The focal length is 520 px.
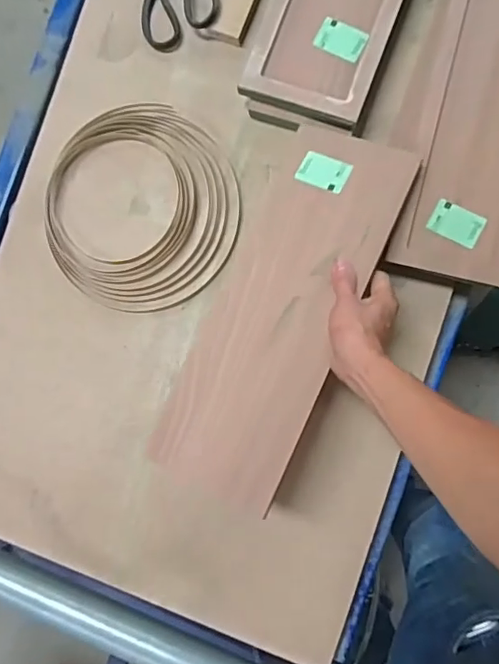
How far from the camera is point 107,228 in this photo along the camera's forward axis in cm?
72.1

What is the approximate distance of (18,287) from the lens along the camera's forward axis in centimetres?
72.3

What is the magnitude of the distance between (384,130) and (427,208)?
124 millimetres

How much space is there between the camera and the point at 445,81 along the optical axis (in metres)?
0.636

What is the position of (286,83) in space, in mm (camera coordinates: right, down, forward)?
(46, -308, 646)

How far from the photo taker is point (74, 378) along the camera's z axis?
27.87 inches

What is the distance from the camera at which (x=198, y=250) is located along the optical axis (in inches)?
27.73

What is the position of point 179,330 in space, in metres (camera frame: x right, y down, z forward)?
(-0.094, -0.001, 0.697)

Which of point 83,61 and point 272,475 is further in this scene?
point 83,61

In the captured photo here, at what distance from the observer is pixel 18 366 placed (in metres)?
0.715

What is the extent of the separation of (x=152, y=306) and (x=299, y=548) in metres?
0.369

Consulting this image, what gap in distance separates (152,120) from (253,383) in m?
0.387

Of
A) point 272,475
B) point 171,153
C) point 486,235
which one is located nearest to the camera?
point 272,475

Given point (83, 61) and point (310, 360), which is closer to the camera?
point (310, 360)

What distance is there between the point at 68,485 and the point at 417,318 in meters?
0.511

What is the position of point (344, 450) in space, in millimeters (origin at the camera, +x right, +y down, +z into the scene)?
(120, 149, 653)

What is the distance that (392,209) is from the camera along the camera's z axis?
1.951 feet

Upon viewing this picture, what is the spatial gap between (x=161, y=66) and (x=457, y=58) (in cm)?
39.1

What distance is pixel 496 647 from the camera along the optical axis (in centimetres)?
52.8

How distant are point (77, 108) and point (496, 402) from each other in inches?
42.28

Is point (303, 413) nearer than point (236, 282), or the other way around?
point (303, 413)

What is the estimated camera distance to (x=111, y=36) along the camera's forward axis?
0.744 m

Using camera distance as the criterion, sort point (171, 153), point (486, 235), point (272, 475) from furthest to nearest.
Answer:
1. point (171, 153)
2. point (486, 235)
3. point (272, 475)
